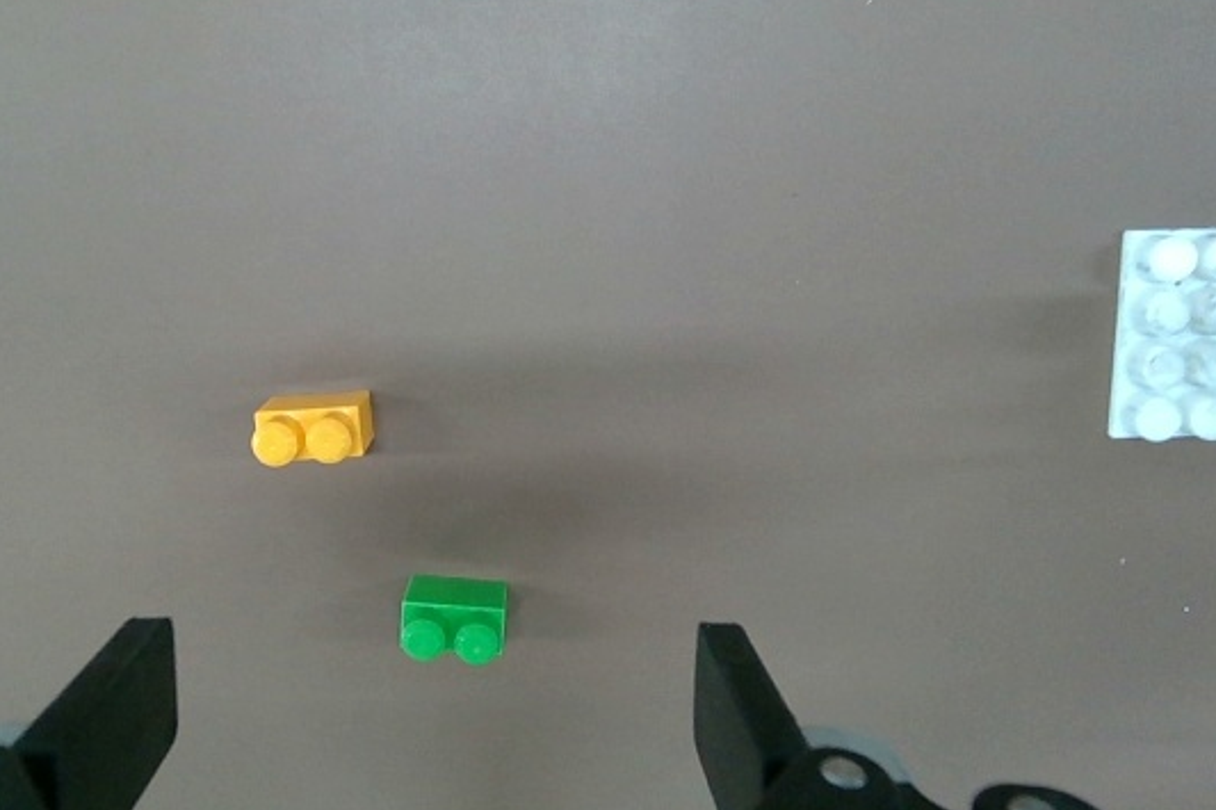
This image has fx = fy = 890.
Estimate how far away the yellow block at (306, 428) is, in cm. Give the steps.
Actual size ~ 7.0 cm
Opposite edges: (253, 433), (373, 424)
Size in pixels = sqrt((373 - 253)**2 + (433 - 424)**2) = 120 px
Distance from the camera = focal length * actual size / size in pixels = 890 * 7.0 / 120 = 51.9 cm
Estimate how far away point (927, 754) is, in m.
0.584
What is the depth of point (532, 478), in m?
0.562
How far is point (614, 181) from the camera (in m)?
0.528
